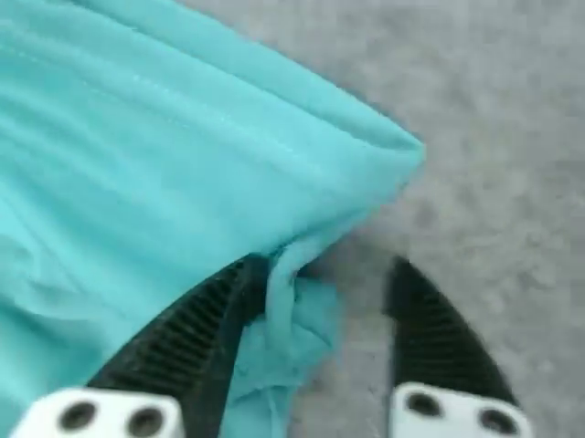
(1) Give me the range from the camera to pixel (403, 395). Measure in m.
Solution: The estimated depth of pixel (403, 395) from the camera is 0.076 m.
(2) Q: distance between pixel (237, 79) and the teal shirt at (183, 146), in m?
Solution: Measured point to point, pixel (237, 79) and the teal shirt at (183, 146) are 0.023 m apart.
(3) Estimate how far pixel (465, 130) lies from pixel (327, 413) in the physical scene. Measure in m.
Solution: In the real scene, pixel (327, 413) and pixel (465, 130) are separated by 0.113 m, point to point.
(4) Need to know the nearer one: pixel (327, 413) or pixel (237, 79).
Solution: Of pixel (327, 413) and pixel (237, 79), the camera is closer to pixel (237, 79).
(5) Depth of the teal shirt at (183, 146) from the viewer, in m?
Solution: The teal shirt at (183, 146) is at a depth of 0.111 m.
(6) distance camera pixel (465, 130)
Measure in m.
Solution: The camera is separated from pixel (465, 130) by 0.108 m.
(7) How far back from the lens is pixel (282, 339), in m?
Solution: In camera coordinates, pixel (282, 339) has a depth of 0.126 m.
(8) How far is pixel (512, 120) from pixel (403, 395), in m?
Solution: The straight-line distance between pixel (512, 120) and pixel (403, 395) is 0.074 m.
